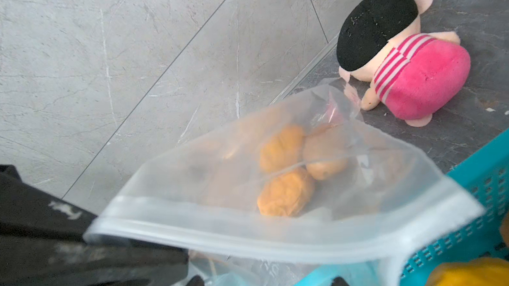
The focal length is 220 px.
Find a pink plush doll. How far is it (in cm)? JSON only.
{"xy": [413, 66], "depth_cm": 25.2}
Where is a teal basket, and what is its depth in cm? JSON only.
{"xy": [502, 174], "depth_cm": 16.1}
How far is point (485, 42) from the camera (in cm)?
28.0
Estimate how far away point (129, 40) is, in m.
0.357
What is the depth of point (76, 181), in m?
0.467
